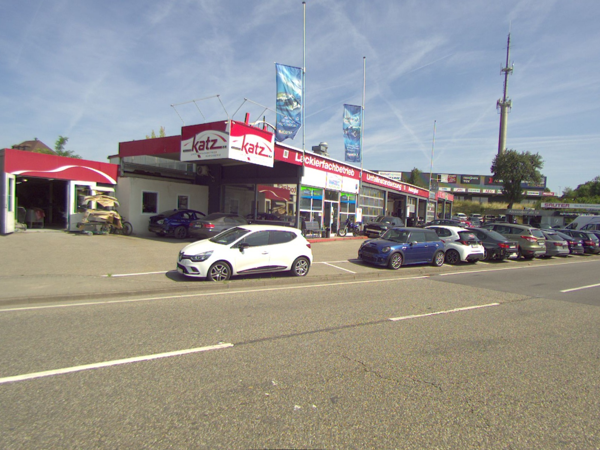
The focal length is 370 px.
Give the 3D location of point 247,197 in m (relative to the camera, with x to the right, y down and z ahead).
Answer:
(-3.82, -1.93, 26.53)

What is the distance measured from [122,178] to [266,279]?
12995 millimetres

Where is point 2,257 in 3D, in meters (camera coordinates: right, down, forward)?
(-8.76, 0.93, 10.62)

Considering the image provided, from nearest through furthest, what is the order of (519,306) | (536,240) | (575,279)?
1. (519,306)
2. (575,279)
3. (536,240)

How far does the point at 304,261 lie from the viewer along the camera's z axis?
11249 mm

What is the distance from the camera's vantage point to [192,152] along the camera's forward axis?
16.1 metres

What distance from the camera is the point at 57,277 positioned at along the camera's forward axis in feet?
28.7

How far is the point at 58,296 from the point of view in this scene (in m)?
7.15

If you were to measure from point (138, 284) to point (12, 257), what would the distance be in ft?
18.0

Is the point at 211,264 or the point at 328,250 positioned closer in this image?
the point at 211,264

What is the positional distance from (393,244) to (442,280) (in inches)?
117

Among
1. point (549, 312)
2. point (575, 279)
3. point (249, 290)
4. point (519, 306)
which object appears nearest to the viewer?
point (549, 312)

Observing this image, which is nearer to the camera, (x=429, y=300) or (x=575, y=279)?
(x=429, y=300)

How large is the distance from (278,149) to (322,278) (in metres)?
9.09

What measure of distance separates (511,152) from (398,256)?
7680 centimetres

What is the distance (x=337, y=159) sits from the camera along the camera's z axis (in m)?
23.2

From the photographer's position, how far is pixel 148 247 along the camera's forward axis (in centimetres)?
1428

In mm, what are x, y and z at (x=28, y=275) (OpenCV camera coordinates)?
(-6520, 1170, 8673)

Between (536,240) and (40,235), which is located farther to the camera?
(536,240)

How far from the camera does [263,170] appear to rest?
829 inches

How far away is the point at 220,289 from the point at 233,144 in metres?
8.25

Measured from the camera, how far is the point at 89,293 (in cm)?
746

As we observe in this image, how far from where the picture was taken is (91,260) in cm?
1123
